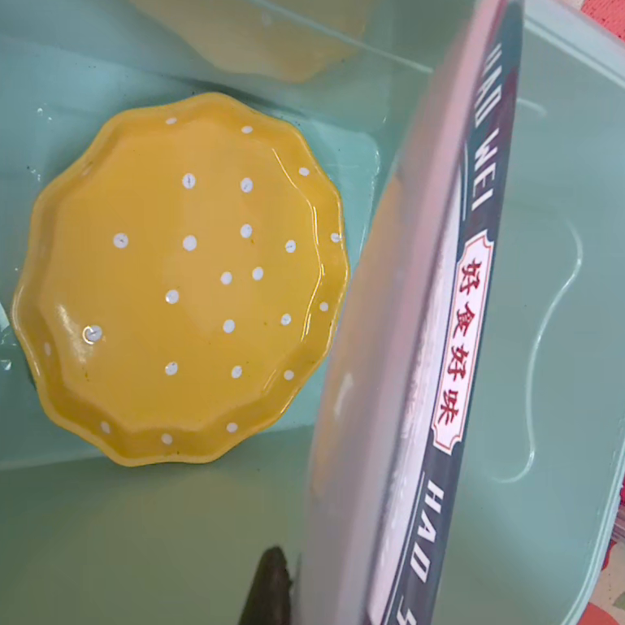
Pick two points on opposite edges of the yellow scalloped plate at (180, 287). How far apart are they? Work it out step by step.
Real size ≈ 19.3 cm
Edge pixels: (144, 464), (221, 95)
Size in pixels = √((221 − 144)² + (464 − 95)²) = 377 px
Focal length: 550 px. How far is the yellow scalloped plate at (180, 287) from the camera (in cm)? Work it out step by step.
Depth = focal length × real size / size in pixels = 550 × 19.3 / 377 = 28.2 cm
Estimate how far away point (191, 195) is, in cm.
29.5
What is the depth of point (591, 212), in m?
0.278
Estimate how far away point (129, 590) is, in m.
0.226
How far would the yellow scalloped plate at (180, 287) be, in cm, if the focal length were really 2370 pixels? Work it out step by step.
Depth = focal length × real size / size in pixels = 2370 × 19.3 / 377 = 121.3 cm
